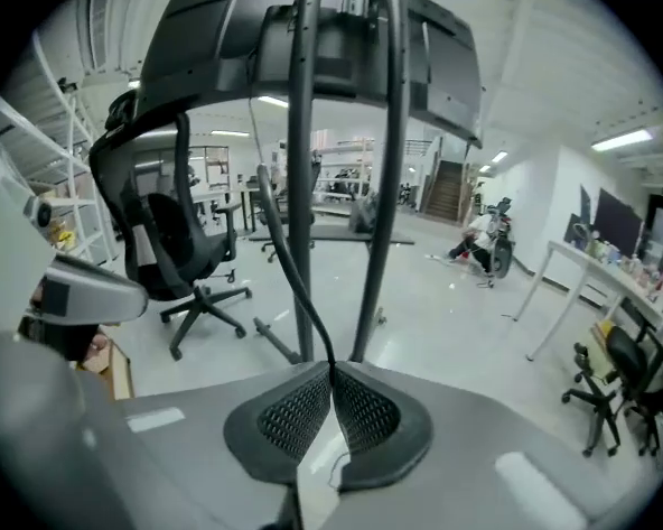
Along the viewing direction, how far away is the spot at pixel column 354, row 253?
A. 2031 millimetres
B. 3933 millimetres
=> A
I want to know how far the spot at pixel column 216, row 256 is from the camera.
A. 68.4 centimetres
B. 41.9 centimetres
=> A
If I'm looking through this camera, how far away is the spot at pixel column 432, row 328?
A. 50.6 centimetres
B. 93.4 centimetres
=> B
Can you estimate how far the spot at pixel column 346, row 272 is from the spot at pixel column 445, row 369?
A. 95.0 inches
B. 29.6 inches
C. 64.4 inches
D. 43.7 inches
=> D
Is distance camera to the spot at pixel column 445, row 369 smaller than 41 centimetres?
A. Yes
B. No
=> B
